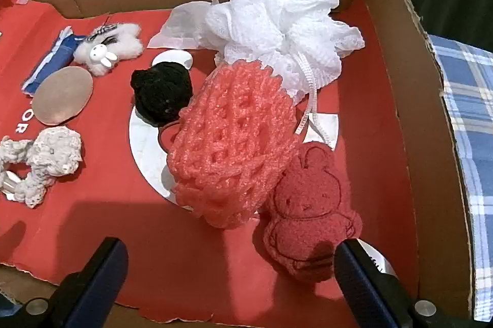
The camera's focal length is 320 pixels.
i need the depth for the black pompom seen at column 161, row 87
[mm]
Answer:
184 mm from the camera.
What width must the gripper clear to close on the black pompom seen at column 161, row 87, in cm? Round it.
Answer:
Roughly 4 cm.
